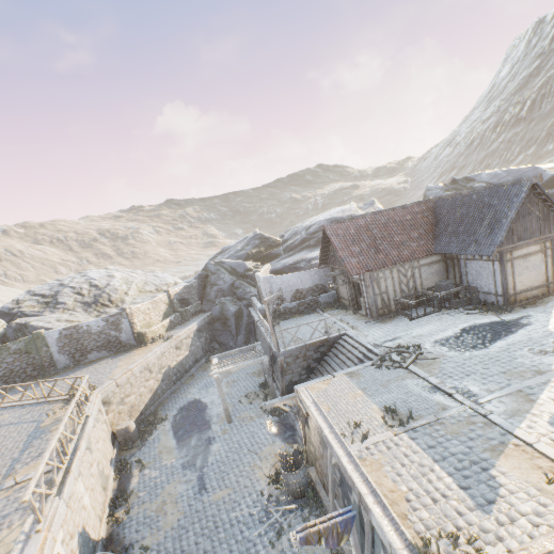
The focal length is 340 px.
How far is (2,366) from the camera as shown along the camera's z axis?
24320mm

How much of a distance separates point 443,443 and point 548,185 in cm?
3151

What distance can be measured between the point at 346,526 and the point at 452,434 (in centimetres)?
376

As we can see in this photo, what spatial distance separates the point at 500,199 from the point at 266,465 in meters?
16.9

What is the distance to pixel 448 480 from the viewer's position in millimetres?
7406

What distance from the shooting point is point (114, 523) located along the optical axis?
515 inches

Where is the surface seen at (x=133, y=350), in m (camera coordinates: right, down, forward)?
(-10.87, 5.72, 26.11)

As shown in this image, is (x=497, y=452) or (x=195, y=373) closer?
(x=497, y=452)

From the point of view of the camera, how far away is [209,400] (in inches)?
864

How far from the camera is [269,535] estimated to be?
10.8m

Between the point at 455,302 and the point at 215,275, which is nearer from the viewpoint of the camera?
the point at 455,302

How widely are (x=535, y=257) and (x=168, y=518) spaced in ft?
66.5

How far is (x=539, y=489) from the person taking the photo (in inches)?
261

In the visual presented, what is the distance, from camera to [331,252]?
917 inches

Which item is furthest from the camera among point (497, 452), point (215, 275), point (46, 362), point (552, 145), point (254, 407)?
point (552, 145)

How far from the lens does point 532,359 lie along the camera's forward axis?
11573 mm

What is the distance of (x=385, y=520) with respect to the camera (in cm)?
680

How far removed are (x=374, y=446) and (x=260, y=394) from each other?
1278 centimetres

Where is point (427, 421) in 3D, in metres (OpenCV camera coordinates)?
(4.45, 4.28, 9.65)

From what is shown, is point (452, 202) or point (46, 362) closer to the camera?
point (452, 202)

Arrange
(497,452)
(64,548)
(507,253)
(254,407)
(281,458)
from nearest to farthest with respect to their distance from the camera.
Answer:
1. (497,452)
2. (64,548)
3. (281,458)
4. (507,253)
5. (254,407)

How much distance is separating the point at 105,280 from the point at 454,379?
35.5m

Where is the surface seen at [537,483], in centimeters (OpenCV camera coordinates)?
(556, 441, 679)
